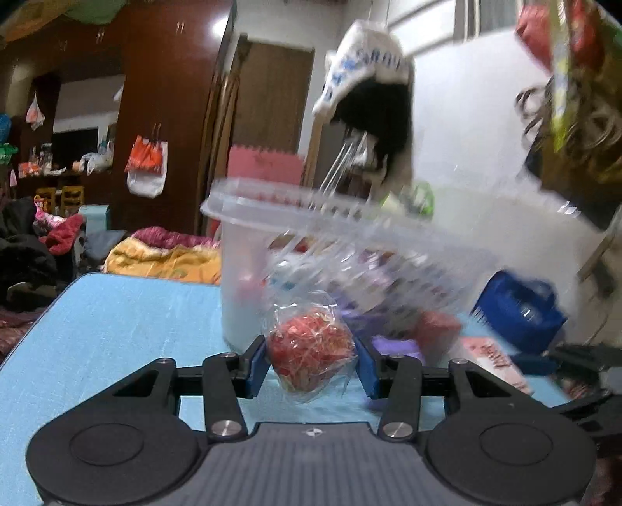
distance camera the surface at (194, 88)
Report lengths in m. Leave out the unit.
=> 1.78
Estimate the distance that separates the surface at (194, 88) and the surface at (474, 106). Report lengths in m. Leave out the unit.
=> 1.99
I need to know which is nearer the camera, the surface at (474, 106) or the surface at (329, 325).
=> surface at (329, 325)
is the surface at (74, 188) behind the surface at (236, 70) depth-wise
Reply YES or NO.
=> NO
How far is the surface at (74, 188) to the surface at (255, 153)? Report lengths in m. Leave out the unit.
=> 1.71
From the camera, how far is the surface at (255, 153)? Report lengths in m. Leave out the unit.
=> 2.50
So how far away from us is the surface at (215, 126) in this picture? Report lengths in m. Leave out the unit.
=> 2.20
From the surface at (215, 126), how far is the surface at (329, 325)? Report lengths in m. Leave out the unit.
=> 2.60
